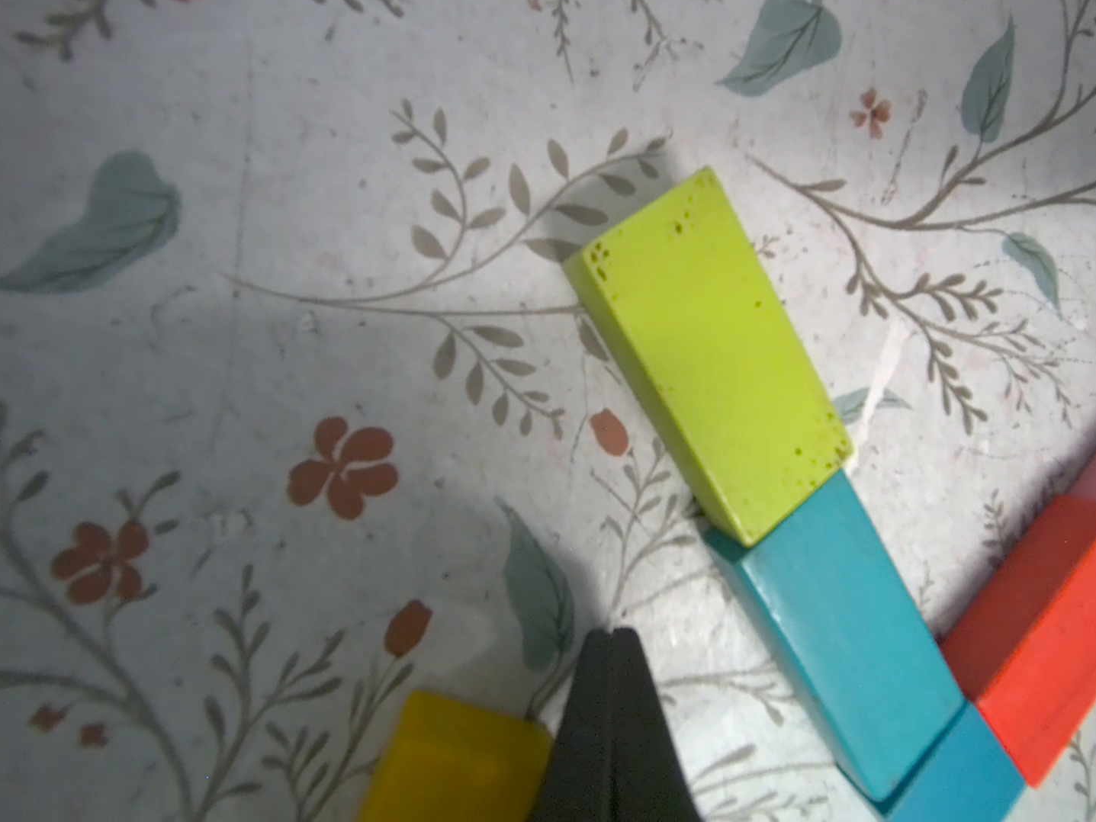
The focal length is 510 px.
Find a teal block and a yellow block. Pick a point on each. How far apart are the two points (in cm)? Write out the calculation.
Teal block: at (817, 582), depth ≈ 9.9 cm
Yellow block: at (670, 280), depth ≈ 8.9 cm
Offset in the image plane ≈ 6.1 cm
Depth offset = 9.9 − 8.9 = 1.0 cm
Distance = √(offset in the image plane² + depth offset²) = √(6.1² + 1.0²) = 6.2 cm
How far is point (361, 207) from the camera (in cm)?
8.8
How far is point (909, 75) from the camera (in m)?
0.122
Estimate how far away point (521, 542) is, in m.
0.097
